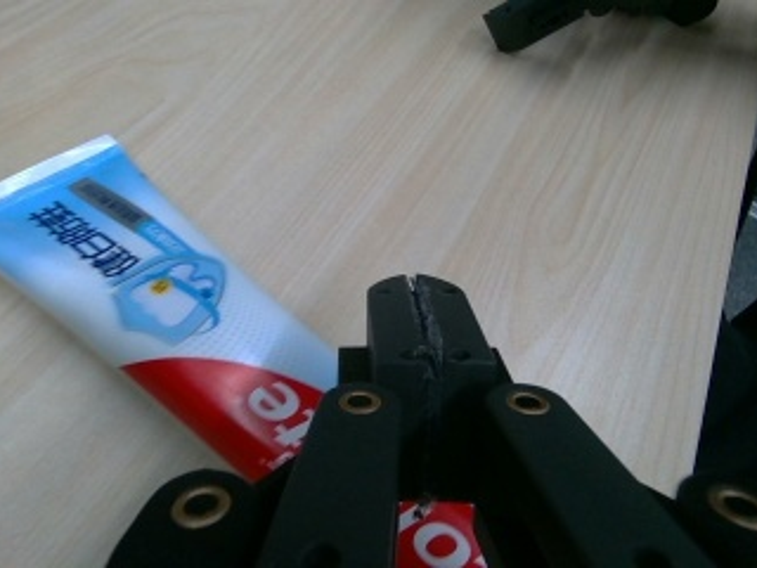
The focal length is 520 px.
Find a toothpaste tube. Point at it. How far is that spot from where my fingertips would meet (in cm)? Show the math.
Where the fingertips would meet: at (410, 318), depth ≈ 11.4 cm
Toothpaste tube: at (72, 228), depth ≈ 15.0 cm
Ahead = object depth − fingertip depth = 15.0 − 11.4 = 3.6 cm
Right of the fingertips ≈ -9.6 cm
Down from the fingertips ≈ -2.4 cm
Distance = √(ahead² + right² + down²) = √(3.6² + (-9.6)² + (-2.4)²) = 10.5 cm
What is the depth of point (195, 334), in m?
0.129
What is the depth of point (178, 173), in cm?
18.4
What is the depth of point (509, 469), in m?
0.064
